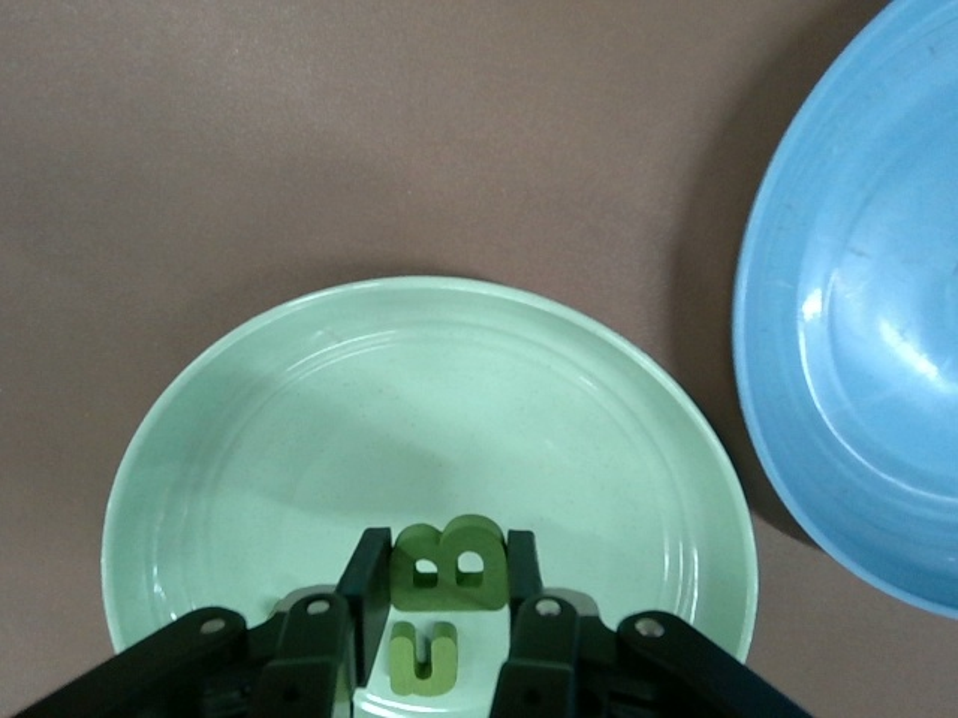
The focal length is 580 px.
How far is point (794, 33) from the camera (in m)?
0.168
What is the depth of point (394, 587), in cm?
15.0
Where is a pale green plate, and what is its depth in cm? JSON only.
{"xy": [410, 400], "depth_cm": 18.5}
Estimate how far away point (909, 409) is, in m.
0.183
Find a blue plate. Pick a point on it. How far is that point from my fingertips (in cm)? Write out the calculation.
Where the fingertips would meet: pixel (447, 584), depth ≈ 16.4 cm
Blue plate: pixel (846, 284), depth ≈ 17.5 cm
Forward = object depth - fingertip depth = 17.5 - 16.4 = 1.1 cm
Right of the fingertips ≈ 12.1 cm
Down from the fingertips ≈ -8.7 cm
Straight-line distance = √(forward² + right² + down²) = √(1.1² + 12.1² + (-8.7)²) = 14.9 cm
